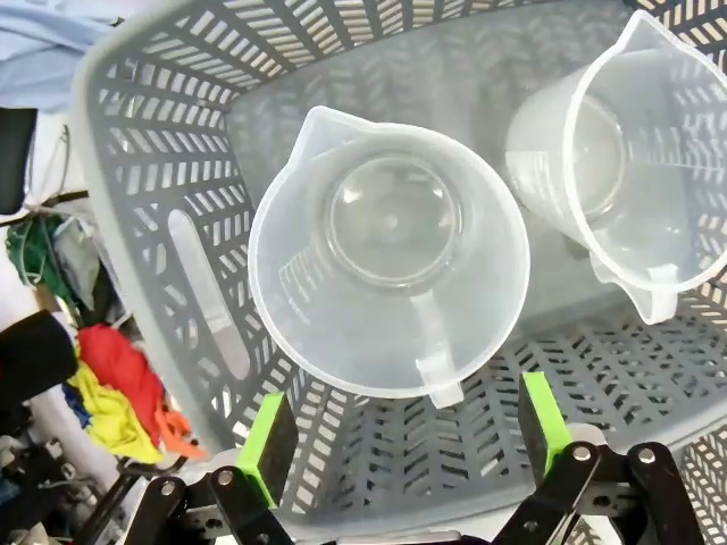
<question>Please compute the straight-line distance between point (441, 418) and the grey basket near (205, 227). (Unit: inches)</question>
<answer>6.2 inches.</answer>
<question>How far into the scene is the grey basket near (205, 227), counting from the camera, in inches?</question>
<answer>7.5 inches.</answer>
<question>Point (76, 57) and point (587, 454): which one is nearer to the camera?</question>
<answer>Point (587, 454).</answer>
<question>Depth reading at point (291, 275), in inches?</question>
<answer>6.8 inches.</answer>
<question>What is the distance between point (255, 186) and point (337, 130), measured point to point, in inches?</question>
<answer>5.2 inches.</answer>
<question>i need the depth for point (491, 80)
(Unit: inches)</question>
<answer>8.4 inches.</answer>
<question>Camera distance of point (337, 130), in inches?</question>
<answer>4.9 inches.</answer>
